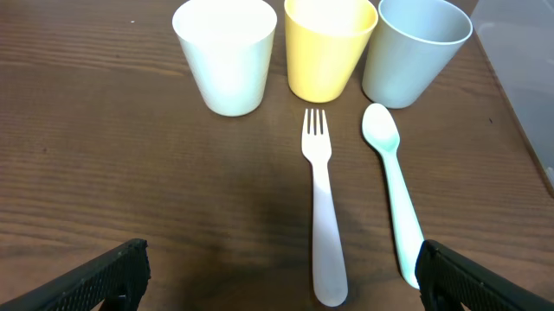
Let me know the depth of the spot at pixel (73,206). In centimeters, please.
About 20.7 cm.

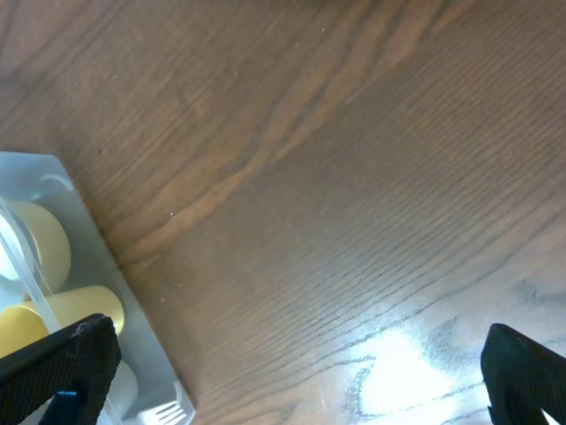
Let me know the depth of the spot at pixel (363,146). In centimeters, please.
About 29.2 cm.

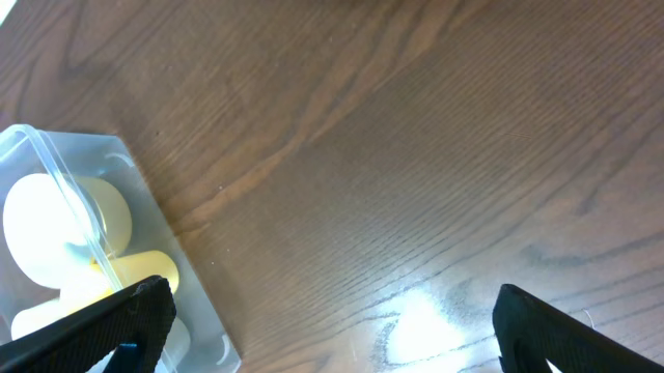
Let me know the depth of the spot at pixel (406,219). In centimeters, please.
About 30.2 cm.

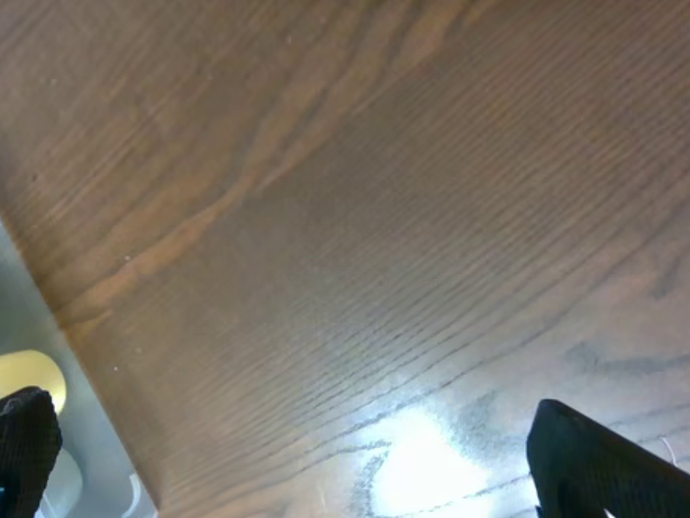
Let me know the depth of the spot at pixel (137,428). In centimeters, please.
About 35.6 cm.

